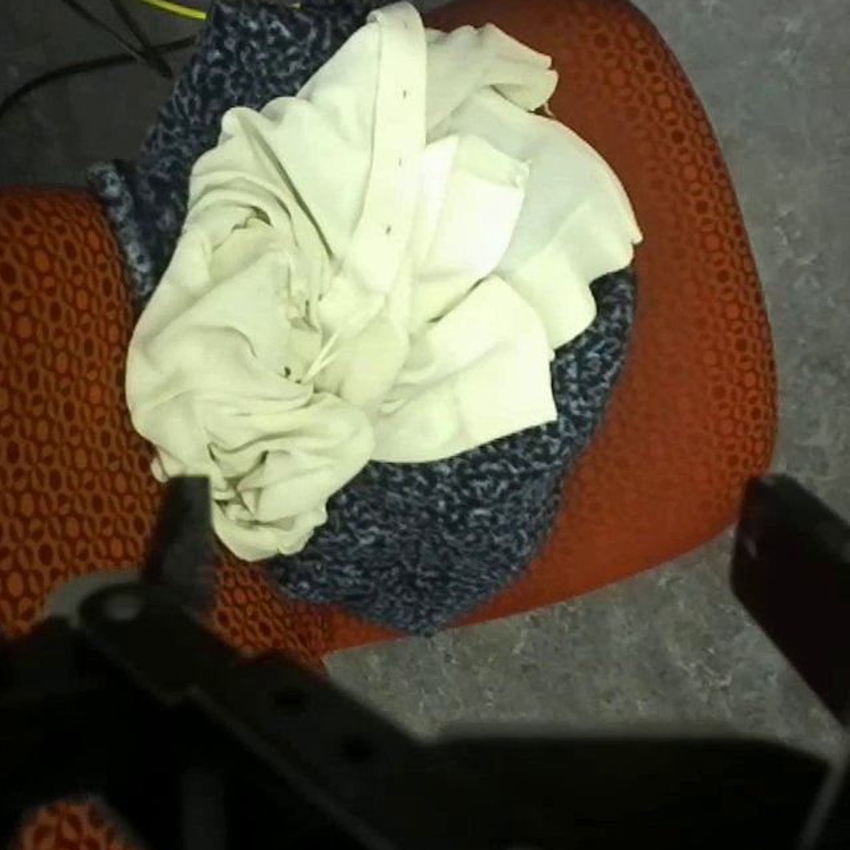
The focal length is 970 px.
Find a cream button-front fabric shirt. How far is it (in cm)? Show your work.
Location: (410, 224)
Edge pixels: (262, 109), (458, 451)
Apparent size = √((458 − 262)² + (451 − 109)²) = 394 px
Actual size ≈ 27.1 cm
Distance = focal length × actual size / apparent size = 970 × 27.1 / 394 = 66.7 cm
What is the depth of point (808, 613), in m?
0.136
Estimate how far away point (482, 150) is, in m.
0.640
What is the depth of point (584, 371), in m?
0.699
